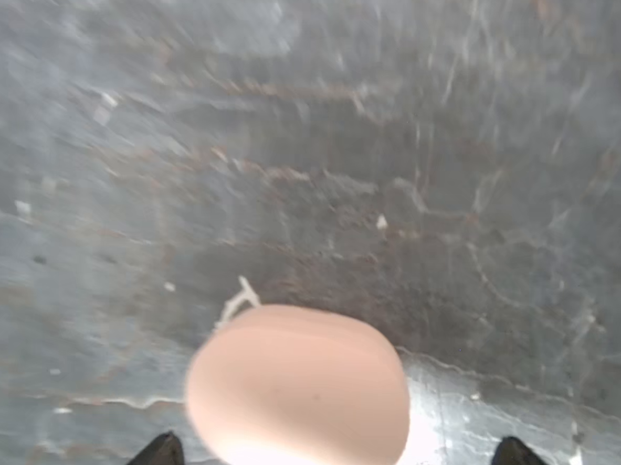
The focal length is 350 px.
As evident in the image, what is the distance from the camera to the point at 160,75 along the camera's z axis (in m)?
0.109

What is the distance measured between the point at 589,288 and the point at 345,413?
0.251 ft

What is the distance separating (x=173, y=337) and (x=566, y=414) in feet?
0.418

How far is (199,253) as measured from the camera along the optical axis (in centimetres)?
11.5

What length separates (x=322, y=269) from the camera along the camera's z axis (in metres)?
0.108

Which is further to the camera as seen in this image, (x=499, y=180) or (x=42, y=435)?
(x=42, y=435)

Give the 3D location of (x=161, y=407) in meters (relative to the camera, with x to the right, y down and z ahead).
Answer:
(-0.052, 0.058, 0.126)

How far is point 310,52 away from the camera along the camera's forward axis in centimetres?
10.0

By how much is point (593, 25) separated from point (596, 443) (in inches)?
4.41

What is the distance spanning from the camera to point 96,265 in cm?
12.2

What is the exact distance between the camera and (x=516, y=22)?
8.9 centimetres

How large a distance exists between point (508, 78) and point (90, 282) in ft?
0.459

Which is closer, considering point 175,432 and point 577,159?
point 577,159

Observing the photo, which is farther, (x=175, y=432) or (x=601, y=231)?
(x=175, y=432)

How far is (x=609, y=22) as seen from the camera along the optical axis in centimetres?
8.4

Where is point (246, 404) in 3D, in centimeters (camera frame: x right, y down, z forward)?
(-1.6, 4.2, 9.1)

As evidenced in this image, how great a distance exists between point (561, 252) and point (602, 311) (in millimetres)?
21

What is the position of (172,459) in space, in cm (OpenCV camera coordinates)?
(-3.4, 5.3, 8.7)

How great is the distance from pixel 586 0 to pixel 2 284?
19.4 cm

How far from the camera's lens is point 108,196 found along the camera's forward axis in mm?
118

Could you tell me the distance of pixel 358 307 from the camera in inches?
4.22
